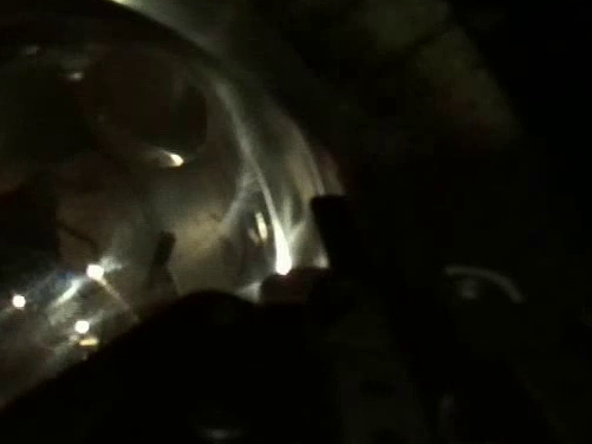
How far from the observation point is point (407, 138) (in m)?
0.200

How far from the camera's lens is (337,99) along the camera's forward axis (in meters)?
0.197

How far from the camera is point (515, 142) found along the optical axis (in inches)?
7.68

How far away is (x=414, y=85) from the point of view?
191mm

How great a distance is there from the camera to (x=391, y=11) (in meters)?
0.181

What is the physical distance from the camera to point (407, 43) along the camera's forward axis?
185 millimetres

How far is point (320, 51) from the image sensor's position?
190 mm

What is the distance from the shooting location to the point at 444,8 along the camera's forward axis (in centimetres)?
17.8
